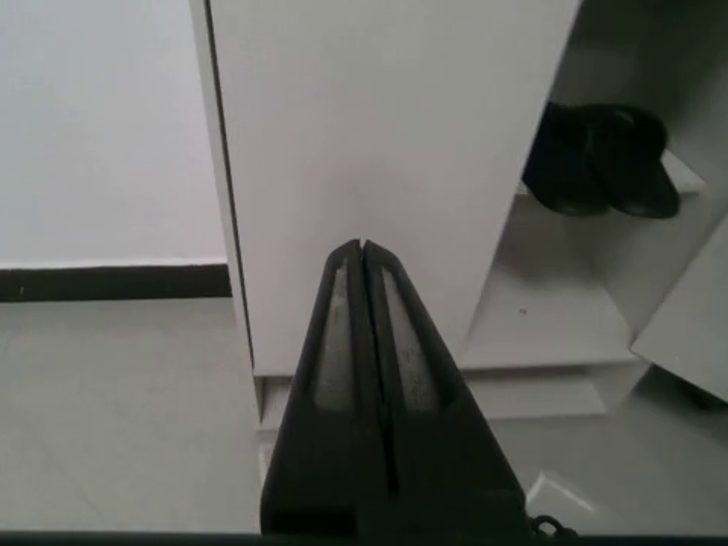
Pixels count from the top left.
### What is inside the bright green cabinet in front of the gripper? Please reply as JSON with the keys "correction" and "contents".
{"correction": "The cabinet is white, not bright green.", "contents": "dark footwear on a shelf"}

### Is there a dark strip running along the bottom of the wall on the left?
Yes, a black strip runs along the base of the wall.

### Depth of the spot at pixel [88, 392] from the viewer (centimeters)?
65.1cm

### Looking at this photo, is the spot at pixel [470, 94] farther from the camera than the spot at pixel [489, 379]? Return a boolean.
false

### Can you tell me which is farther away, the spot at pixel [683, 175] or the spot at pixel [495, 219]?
the spot at pixel [683, 175]

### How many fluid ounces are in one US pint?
16 fluid ounces

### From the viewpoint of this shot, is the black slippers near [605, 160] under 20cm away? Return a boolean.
false

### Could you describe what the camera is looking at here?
A dark two-fingered gripper points toward a white cabinet standing on a pale, shiny floor. The right side of the cabinet is open, showing shelves with dark footwear on one of them. To the left is a plain white wall with a black strip along its base.

